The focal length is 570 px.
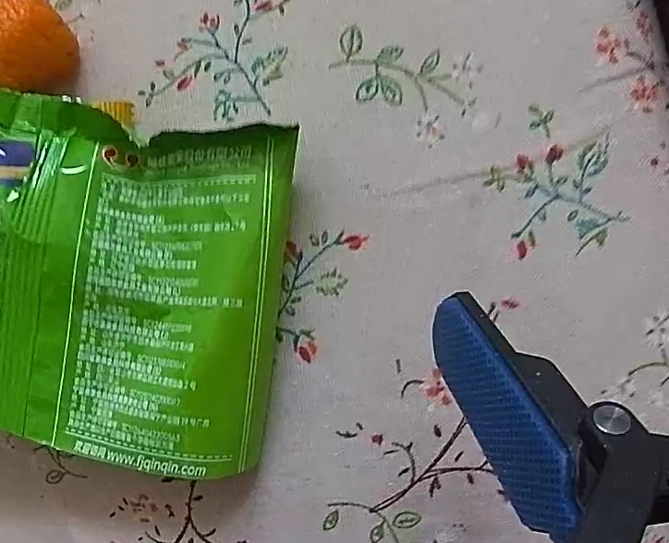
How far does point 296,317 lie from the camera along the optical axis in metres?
0.164

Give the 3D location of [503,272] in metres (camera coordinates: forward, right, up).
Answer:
(0.154, 0.047, -0.002)

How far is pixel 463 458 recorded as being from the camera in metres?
0.155

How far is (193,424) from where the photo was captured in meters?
0.146

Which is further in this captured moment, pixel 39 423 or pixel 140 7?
pixel 140 7

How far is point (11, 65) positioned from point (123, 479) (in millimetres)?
142

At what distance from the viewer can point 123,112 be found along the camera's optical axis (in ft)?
0.548

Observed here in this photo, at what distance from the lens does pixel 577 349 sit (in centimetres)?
15.0

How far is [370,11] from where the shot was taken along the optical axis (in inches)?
6.37

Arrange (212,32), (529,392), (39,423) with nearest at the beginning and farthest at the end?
(529,392) < (39,423) < (212,32)

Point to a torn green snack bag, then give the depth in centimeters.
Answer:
(95, 272), 14.8 centimeters

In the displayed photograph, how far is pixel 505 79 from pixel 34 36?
149 millimetres

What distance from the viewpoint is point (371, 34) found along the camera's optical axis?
162 mm

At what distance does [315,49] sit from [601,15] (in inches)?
3.62

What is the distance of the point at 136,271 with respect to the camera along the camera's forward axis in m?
0.152

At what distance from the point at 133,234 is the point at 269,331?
0.047 meters

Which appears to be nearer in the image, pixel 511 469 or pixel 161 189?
pixel 511 469

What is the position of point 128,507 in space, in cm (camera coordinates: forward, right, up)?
(17.2, -6.3, -8.2)
